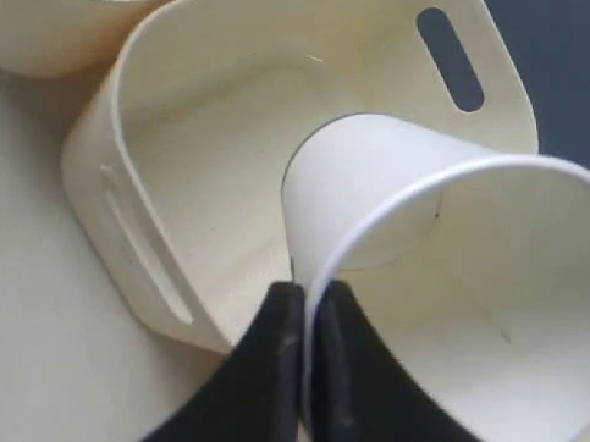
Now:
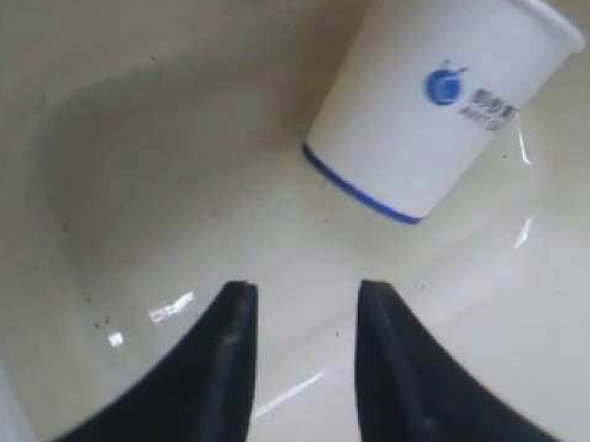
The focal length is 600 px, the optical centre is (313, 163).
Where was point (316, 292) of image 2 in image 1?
[252, 231]
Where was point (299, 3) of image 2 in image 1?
[219, 64]
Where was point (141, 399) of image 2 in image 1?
on the gripper
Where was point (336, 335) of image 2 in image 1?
[268, 256]
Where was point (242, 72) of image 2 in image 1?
[191, 106]
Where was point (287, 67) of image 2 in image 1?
[216, 101]
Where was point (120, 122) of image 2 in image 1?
[127, 140]
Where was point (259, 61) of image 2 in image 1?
[200, 99]
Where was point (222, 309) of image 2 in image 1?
on the gripper
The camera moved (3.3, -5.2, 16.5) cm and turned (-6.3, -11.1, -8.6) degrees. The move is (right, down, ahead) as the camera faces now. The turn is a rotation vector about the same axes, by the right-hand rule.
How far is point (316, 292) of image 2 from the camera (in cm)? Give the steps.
Same point in image 1: (252, 231)
Lens distortion: small
Corrected for the turn = (252, 231) rotated by (6.3, 11.1, 8.6) degrees = (364, 164)
Disparity in y = 164 - 292 = -128 px
Pixels from centre = 164 - 163 = 1 px
Depth = (focal length * move down - pixels from centre * move ahead) / disparity = (600 * (-5.2) - 1 * 16.5) / (-128) = (-3120 - 16.5) / (-128) = -3136.5 / (-128) = 24.5 cm
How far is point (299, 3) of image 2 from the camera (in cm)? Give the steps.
Same point in image 1: (219, 64)
Lens distortion: small
Corrected for the turn = (219, 64) rotated by (6.3, 11.1, 8.6) degrees = (356, -9)
Disparity in x = 356 - 299 = 57 px
Pixels from centre = 356 - 313 = 43 px
Depth = (focal length * move right - pixels from centre * move ahead) / disparity = (600 * 3.3 - 43 * 16.5) / 57 = (1980 - 709.5) / 57 = 1270.5 / 57 = 22.3 cm
